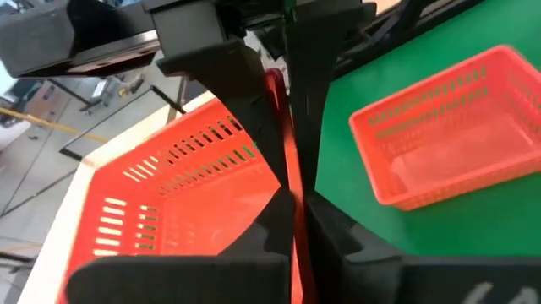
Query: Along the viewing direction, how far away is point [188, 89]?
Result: 2.60 m
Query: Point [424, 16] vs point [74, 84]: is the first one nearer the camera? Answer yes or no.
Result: yes
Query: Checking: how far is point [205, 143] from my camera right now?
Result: 0.20 m
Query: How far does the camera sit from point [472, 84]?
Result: 0.26 m
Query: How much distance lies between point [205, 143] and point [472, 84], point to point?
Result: 0.25 m
